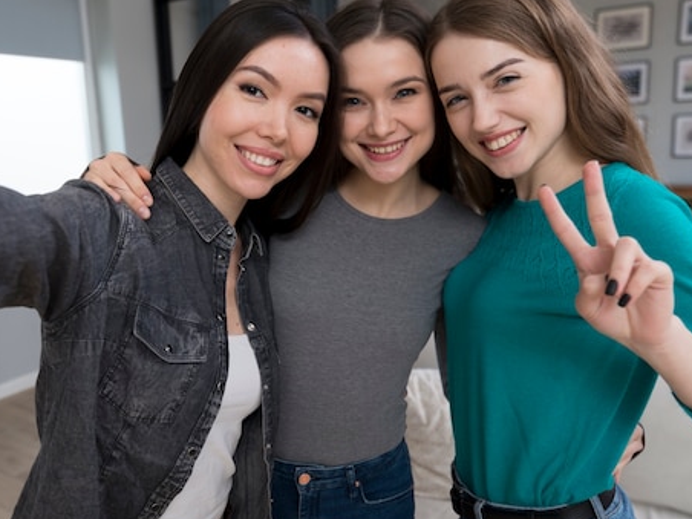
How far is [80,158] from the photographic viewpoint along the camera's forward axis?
4.00 m

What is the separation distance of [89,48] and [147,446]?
380cm

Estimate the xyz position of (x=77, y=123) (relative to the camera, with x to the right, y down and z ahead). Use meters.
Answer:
(-1.85, -0.94, 3.96)

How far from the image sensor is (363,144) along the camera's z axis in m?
1.12

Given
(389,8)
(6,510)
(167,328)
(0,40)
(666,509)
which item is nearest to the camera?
(167,328)

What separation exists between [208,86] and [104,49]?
11.4ft

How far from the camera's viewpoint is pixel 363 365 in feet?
3.68

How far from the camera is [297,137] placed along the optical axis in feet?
3.20

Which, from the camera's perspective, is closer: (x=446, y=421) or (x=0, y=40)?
(x=446, y=421)

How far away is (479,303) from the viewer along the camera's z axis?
94 cm

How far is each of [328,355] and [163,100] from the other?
364cm

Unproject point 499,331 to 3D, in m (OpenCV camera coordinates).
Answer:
(0.24, 0.11, 0.90)

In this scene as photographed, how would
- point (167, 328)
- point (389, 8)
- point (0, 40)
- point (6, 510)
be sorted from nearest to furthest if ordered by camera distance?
point (167, 328) < point (389, 8) < point (6, 510) < point (0, 40)

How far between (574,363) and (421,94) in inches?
22.2

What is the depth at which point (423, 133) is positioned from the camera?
3.66 feet

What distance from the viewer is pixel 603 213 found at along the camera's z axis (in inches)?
25.7

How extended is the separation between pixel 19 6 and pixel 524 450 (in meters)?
3.81

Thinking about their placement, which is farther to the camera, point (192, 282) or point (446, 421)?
point (446, 421)

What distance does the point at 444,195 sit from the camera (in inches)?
49.2

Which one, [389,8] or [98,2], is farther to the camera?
[98,2]

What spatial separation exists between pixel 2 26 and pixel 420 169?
3198 millimetres

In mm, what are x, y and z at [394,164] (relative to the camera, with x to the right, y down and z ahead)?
(93, -184, 1112)

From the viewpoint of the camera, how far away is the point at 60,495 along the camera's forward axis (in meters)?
0.80
